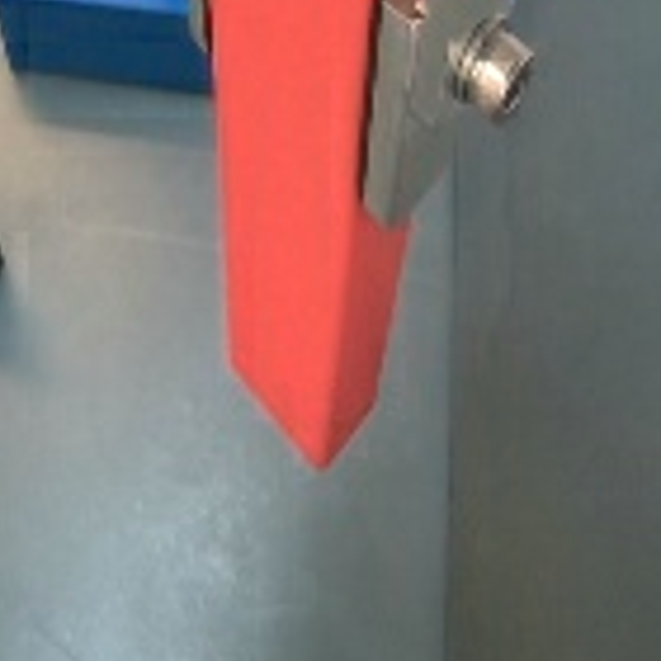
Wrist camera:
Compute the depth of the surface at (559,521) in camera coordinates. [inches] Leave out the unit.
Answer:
12.1
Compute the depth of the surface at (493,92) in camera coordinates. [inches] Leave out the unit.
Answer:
4.3
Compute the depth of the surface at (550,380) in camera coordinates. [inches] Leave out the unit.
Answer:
13.1
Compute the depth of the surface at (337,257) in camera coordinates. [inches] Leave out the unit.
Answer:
6.1
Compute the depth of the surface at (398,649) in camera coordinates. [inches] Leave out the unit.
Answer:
13.2
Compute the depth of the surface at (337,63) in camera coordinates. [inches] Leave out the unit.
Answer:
4.8
